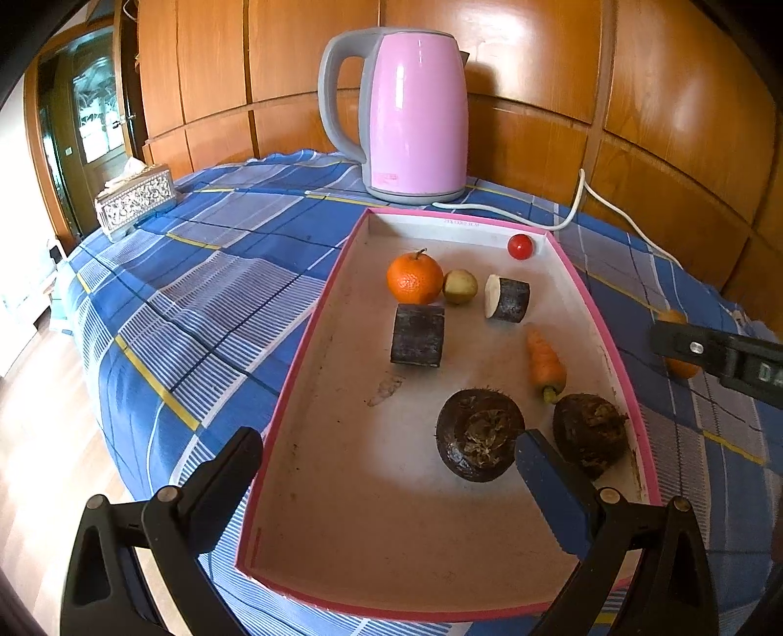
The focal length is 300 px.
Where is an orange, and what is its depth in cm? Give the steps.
Position in the image: (415, 278)
Edges: (387, 285), (443, 272)
Size in pixels = sqrt((443 - 387)^2 + (285 - 272)^2) = 57 px
Actual size: about 3.9 cm
Depth = focal length * actual size / size in pixels = 300 * 3.9 / 57 = 20.5 cm
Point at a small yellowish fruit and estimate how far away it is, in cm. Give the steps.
Position in the image: (460, 286)
Edges: (460, 269), (460, 305)
Size in pixels = 305 - 269 = 36 px
Actual size: about 2.6 cm
Depth = focal length * actual size / size in pixels = 300 * 2.6 / 36 = 21.7 cm
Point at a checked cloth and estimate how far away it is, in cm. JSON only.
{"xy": [206, 294], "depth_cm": 23.4}
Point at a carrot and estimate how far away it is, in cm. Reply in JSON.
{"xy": [546, 362], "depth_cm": 15.9}
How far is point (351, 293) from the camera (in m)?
0.22
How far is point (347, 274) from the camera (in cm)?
22.7
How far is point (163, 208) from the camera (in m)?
0.43
